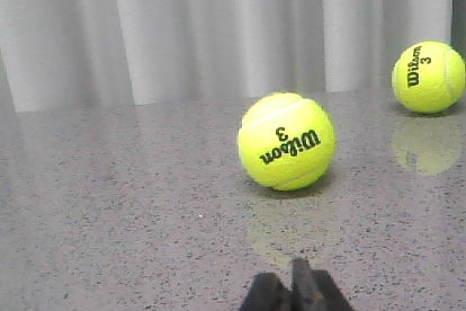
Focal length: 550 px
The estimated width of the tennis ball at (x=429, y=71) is 6.5 cm.
